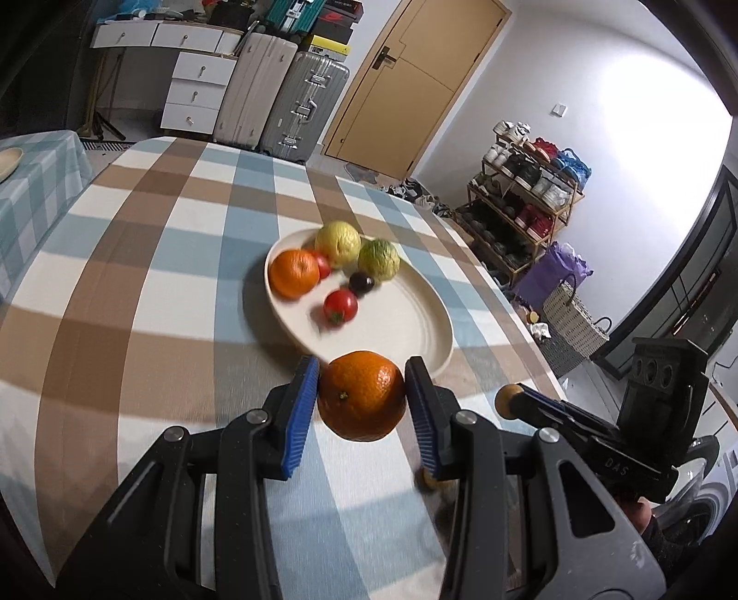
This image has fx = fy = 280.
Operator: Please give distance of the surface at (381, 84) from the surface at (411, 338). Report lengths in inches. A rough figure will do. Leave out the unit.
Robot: 103
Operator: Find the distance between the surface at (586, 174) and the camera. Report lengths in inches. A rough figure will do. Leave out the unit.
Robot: 47
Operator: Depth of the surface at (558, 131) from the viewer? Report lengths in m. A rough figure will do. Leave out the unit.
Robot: 1.49
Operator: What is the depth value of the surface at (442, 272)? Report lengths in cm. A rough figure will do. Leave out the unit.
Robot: 46
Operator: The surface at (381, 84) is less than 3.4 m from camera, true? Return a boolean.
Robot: True
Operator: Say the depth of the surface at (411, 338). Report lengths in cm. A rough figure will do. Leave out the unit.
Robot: 29
